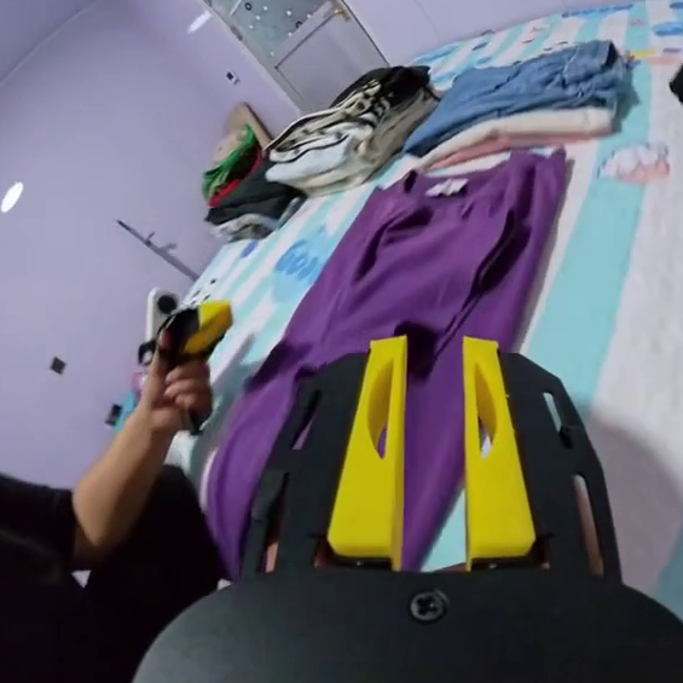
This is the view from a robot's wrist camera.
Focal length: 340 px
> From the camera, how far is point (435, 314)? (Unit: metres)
Approximately 0.334 metres.
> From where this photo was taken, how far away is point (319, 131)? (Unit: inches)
Somewhere near 28.1 inches.
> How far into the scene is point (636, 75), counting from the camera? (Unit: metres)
It's about 0.318 metres away.
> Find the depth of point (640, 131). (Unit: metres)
Around 0.268 metres.
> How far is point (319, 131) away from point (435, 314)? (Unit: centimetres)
Estimated: 61.2 centimetres.
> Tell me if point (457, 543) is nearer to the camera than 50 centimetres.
Yes
